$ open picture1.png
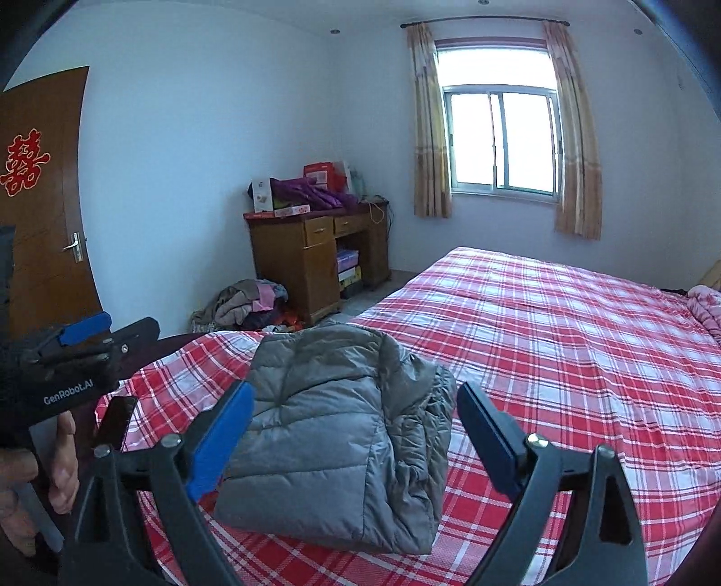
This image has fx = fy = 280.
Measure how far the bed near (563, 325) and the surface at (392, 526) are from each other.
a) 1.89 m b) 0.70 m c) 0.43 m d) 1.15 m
b
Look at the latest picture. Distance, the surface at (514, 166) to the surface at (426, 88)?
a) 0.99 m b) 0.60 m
a
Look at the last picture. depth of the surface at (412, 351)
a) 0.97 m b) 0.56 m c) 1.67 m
b
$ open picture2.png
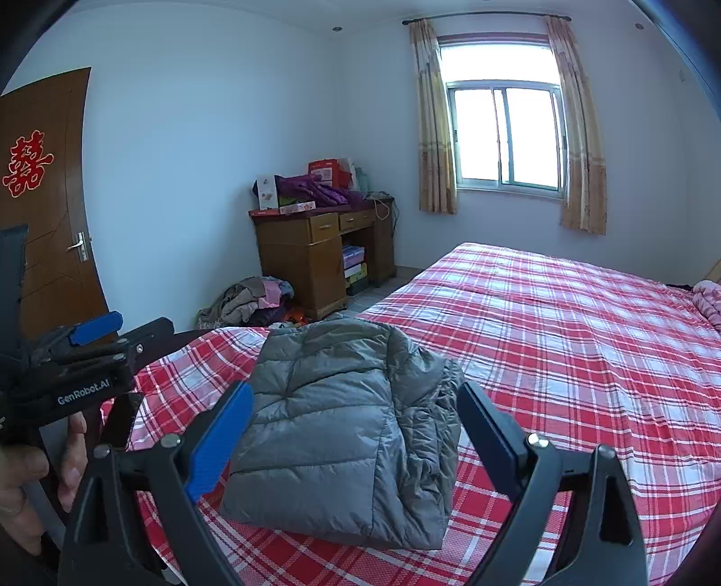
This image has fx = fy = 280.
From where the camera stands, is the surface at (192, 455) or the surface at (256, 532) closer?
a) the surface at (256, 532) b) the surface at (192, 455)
b
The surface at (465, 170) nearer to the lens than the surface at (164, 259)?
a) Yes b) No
b
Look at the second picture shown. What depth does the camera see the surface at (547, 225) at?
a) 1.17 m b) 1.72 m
b
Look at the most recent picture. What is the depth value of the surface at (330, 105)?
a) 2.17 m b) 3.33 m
a
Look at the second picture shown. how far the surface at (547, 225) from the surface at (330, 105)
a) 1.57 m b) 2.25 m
b
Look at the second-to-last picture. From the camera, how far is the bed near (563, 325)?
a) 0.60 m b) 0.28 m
a
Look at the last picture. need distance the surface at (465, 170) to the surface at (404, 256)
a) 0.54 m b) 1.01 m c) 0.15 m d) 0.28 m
b
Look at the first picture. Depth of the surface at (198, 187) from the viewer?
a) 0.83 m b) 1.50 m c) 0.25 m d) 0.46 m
b
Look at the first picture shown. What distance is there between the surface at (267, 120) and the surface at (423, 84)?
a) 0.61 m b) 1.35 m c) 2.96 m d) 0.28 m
b
